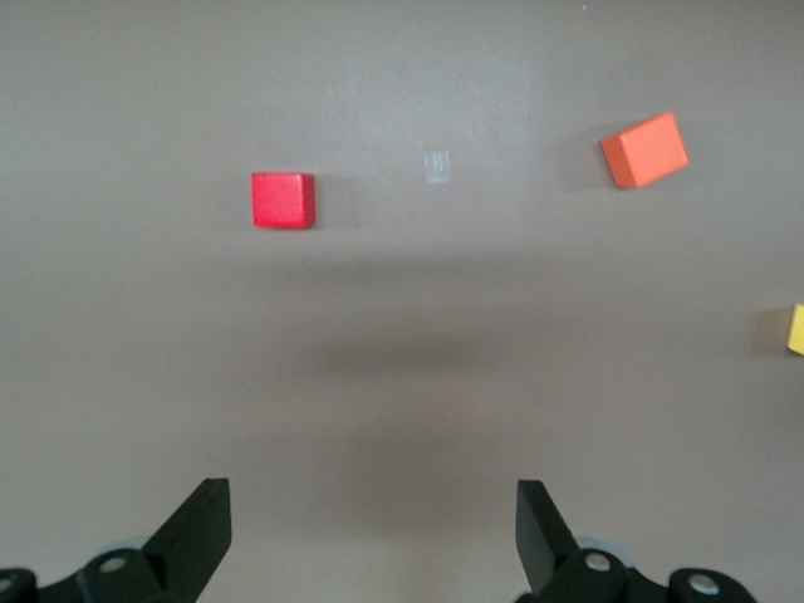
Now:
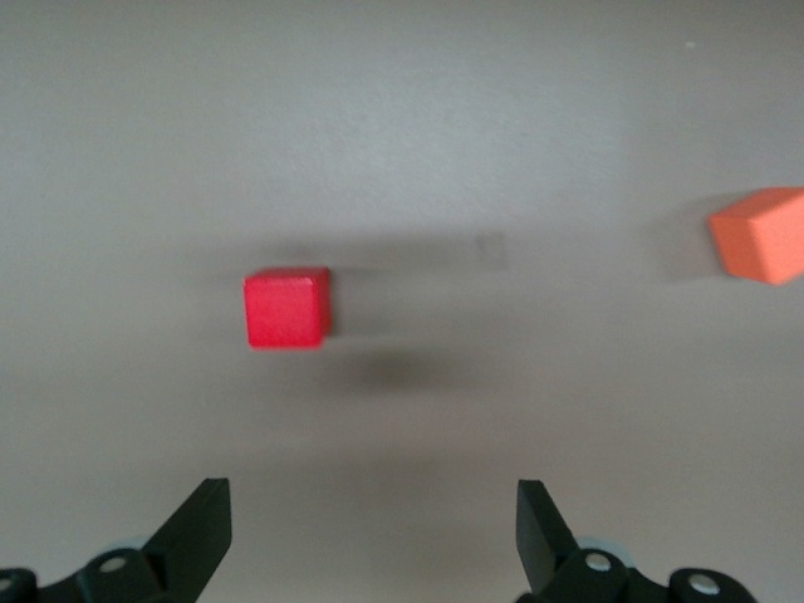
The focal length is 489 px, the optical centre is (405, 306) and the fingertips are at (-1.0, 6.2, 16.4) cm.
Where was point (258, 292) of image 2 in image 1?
[261, 184]
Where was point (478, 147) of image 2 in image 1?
[426, 84]
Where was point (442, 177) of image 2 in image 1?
[400, 106]
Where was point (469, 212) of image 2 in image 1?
[420, 133]
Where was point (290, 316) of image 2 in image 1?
[285, 204]
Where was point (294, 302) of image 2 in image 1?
[288, 193]
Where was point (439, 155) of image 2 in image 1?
[397, 89]
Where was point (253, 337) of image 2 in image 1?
[257, 219]
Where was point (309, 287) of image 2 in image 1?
[300, 182]
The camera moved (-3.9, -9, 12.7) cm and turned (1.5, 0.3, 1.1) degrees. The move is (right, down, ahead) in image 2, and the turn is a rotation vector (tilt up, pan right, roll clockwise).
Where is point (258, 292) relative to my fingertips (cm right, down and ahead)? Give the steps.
Same point in image 1: (261, 184)
Lens distortion: small
Corrected for the turn = (261, 184) rotated by (-1.5, -0.3, -1.1) degrees = (257, 200)
Parallax in y = 200 - 292 = -92 px
Pixels from centre = 200 - 306 = -106 px
Depth = (focal length × move down - pixels from centre × move ahead) / parallax = (489 × (-9) - (-106) × 12.7) / (-92) = (-4401 - (-1346.2)) / (-92) = -3054.8 / (-92) = 33.2 cm
Right of the camera = (x - centre x) × depth / focal length = (258 - 405) × 33.2 / 489 = -10.0 cm
Down from the camera = (y - centre y) × depth / focal length = (292 - 306) × 33.2 / 489 = -1.0 cm
From the fingertips = (right, down, depth) - fingertips = (-10.0, -1.0, 33.2) - (-1.0, 6.2, 16.4) = (-9.0, -7.2, 16.8) cm
If I closed now, would that point be between the fingertips? no
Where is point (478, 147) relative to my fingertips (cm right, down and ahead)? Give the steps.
Same point in image 1: (426, 84)
Lens distortion: small
Corrected for the turn = (426, 84) rotated by (-1.5, -0.3, -1.1) degrees = (419, 99)
Parallax in x = 419 - 478 = -59 px
Pixels from centre = 419 - 405 = 14 px
Depth = (focal length × move right - pixels from centre × move ahead) / parallax = (489 × (-3.9) - 14 × 12.7) / (-59) = (-1907.1 - 177.8) / (-59) = -2084.9 / (-59) = 35.3 cm
Right of the camera = (x - centre x) × depth / focal length = (478 - 405) × 35.3 / 489 = 5.3 cm
Down from the camera = (y - centre y) × depth / focal length = (147 - 306) × 35.3 / 489 = -11.5 cm
From the fingertips = (right, down, depth) - fingertips = (5.3, -11.5, 35.3) - (-1.0, 6.2, 16.4) = (6.3, -17.7, 18.9) cm
If I closed now, would that point be between the fingertips? no
